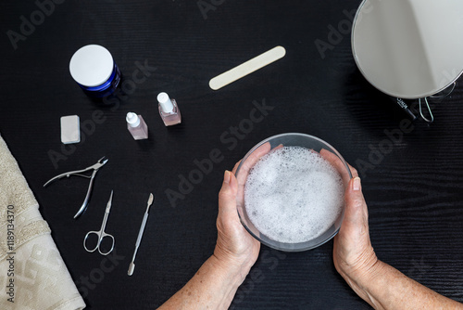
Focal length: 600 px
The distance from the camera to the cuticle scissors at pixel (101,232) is 89.3 cm.
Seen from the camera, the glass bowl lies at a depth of 81.0 cm.
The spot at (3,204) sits 88.3 cm from the camera.
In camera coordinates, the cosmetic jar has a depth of 89.2 cm.
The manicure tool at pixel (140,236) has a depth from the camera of 89.0 cm.
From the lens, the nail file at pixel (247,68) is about 93.0 cm away.
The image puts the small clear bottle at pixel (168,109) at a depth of 88.1 cm.
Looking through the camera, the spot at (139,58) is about 94.7 cm away.
